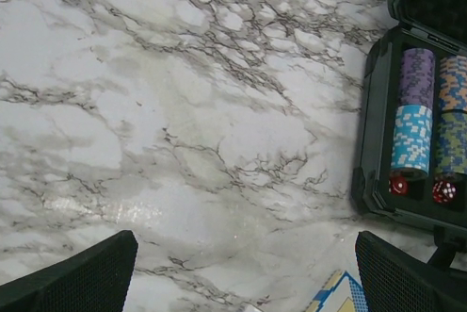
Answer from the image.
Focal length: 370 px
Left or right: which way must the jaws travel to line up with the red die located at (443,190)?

right

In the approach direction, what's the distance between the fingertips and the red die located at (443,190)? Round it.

6 inches

